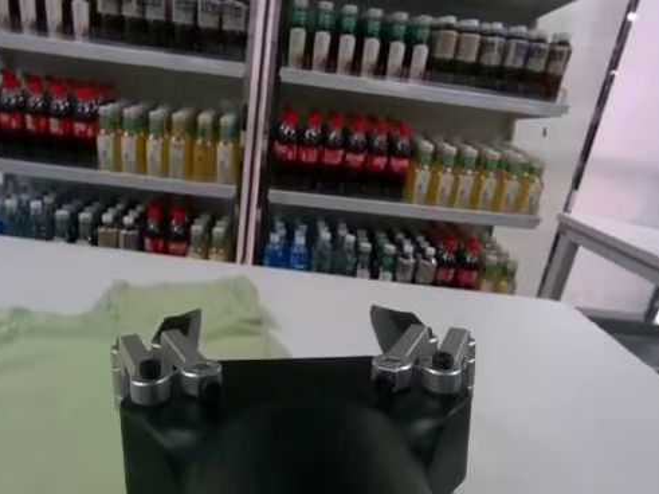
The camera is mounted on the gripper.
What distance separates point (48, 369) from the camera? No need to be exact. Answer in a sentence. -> Measured from the camera, point (48, 369) is 33cm away.
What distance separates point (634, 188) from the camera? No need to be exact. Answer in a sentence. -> Measured from the camera, point (634, 188) is 222cm away.
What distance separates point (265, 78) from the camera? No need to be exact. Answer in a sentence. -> Measured from the camera, point (265, 78) is 122cm away.
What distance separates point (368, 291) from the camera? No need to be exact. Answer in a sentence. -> Measured from the camera, point (368, 291) is 56cm away.
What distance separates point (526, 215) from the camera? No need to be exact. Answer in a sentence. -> Measured from the camera, point (526, 215) is 150cm away.
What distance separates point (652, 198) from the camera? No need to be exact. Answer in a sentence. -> Measured from the camera, point (652, 198) is 224cm away.
